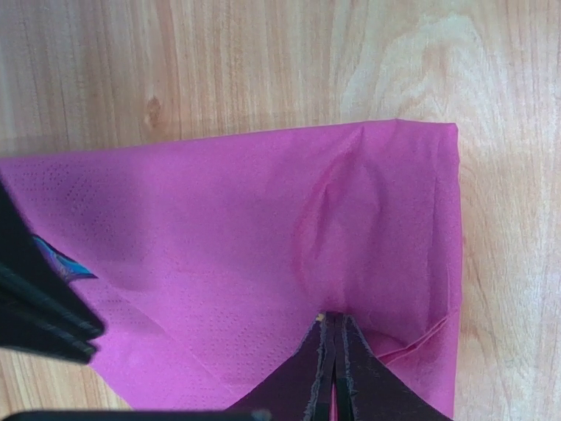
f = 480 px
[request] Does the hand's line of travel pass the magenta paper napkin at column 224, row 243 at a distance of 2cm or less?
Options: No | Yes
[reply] No
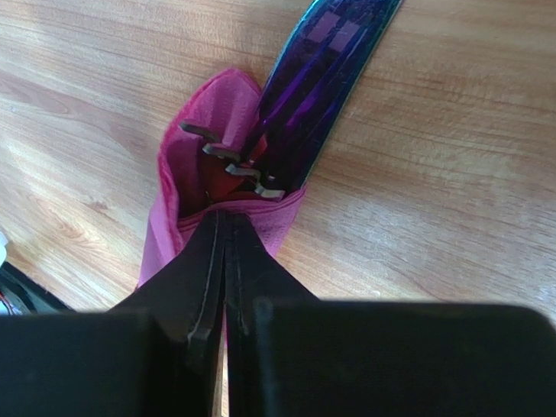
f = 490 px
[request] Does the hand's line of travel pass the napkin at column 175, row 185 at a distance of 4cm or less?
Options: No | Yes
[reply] Yes
